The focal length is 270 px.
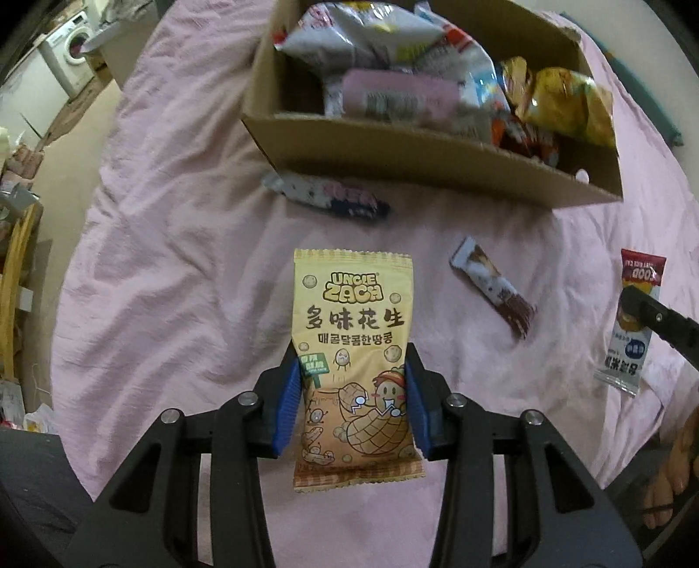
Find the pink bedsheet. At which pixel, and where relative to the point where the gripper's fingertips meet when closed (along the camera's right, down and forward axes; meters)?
[174, 262], offset (-0.125, -0.048, 0.031)

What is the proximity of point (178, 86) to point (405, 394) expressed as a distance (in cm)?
37.2

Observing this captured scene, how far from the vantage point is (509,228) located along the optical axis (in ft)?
0.670

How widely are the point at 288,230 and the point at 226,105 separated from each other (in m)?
0.166

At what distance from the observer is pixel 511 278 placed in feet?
0.632

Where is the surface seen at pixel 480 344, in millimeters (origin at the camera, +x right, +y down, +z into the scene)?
(93, 45, 174)

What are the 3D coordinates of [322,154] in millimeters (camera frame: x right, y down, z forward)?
(-19, -81, 159)

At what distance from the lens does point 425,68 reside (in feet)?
0.431

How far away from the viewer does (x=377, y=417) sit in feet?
0.315

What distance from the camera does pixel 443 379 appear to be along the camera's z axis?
0.091 m

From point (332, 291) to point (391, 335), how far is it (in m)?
0.032

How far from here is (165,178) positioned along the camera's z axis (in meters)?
0.173

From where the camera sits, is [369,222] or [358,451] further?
[369,222]

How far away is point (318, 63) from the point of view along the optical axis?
134 mm

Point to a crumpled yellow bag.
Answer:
[563, 105]

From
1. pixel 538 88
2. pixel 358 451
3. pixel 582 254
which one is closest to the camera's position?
pixel 358 451

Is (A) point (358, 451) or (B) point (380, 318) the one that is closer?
(A) point (358, 451)

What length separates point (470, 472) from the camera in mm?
47

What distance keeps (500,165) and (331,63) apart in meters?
0.128
